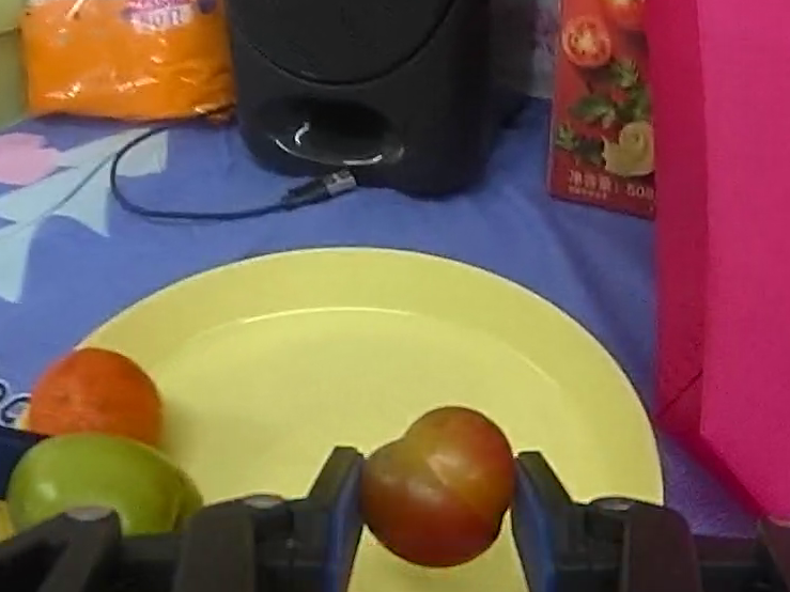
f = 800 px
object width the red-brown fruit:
1.1 inches
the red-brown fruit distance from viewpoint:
4.9 inches
